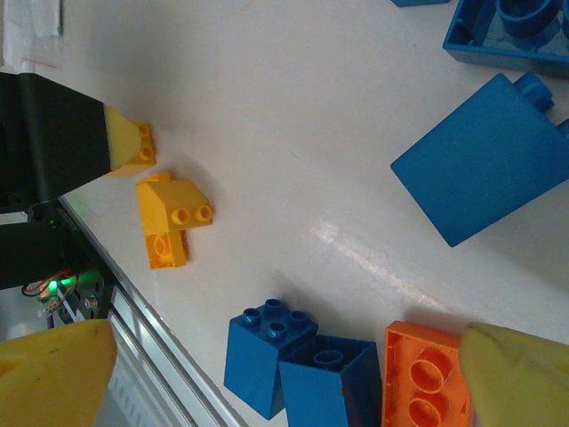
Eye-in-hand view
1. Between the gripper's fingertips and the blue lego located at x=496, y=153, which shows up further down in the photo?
the gripper's fingertips
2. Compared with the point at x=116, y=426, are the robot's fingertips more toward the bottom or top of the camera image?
top
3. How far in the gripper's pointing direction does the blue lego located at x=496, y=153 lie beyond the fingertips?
0.9in
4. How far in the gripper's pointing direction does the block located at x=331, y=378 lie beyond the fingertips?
0.9in
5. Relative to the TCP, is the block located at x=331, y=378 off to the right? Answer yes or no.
yes
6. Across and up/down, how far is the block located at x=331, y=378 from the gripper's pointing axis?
right 0.7in, then down 1.8in
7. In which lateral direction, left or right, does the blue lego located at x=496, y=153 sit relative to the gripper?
right
